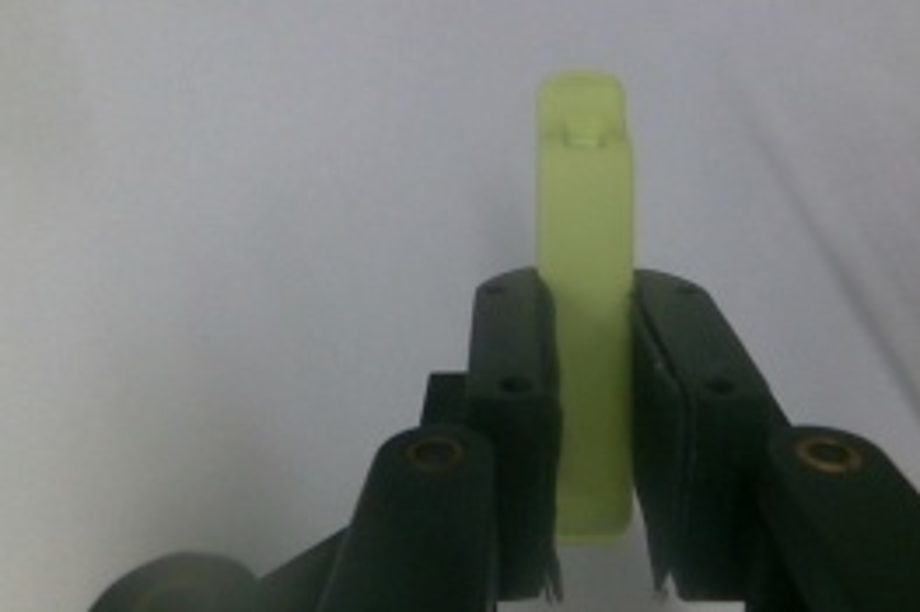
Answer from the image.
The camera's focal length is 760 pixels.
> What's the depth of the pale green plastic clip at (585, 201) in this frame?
about 0.087 meters
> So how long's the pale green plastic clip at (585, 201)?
about 0.055 meters
